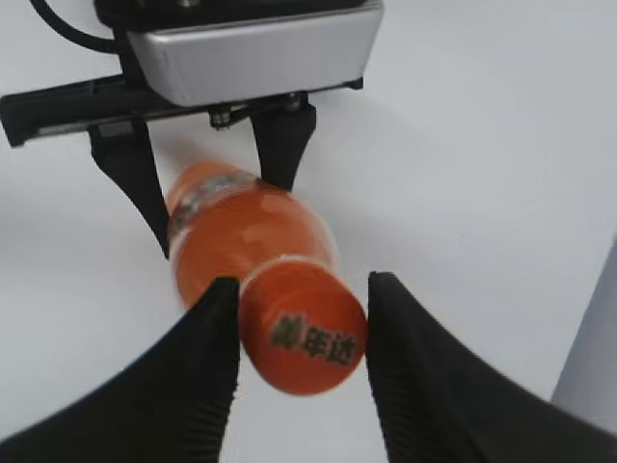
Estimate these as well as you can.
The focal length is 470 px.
Using camera axes x forward, y left, z up, what displacement in centimetres would take the gripper's fingertips to the bottle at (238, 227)? -> (4.2, 2.4, 2.1)
